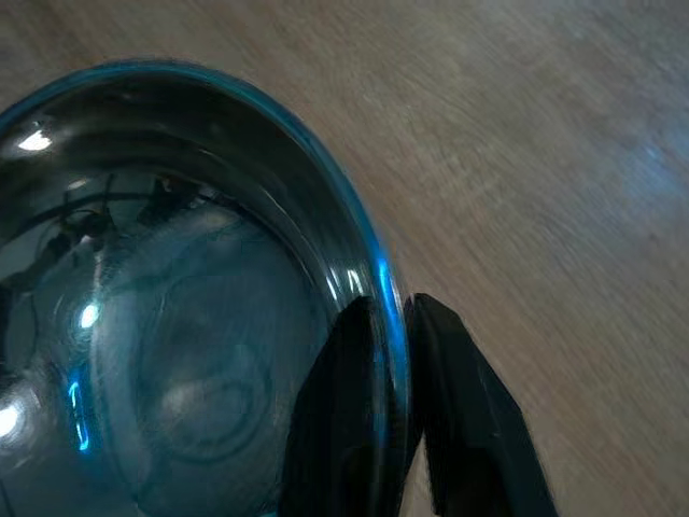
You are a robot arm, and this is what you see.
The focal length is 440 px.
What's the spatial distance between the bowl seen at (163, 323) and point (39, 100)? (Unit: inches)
3 inches
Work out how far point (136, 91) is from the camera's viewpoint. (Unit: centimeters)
12 centimeters
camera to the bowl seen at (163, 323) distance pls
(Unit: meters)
0.14 meters
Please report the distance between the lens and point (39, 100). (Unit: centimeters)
12 centimeters
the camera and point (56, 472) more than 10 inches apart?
no
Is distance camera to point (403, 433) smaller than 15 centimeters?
yes
